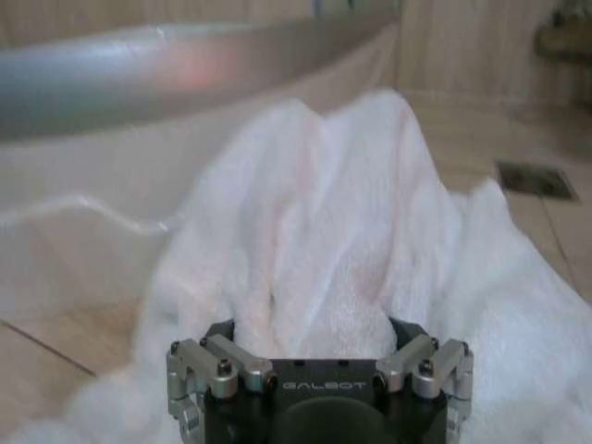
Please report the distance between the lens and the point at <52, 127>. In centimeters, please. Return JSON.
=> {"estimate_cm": 23.3}
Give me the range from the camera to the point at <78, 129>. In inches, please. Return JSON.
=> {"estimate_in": 9.3}
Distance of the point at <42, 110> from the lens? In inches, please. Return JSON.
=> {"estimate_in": 9.1}
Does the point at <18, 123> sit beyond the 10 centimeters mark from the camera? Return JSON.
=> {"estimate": true}
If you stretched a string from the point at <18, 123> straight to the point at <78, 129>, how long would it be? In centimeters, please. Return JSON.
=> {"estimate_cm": 4.1}
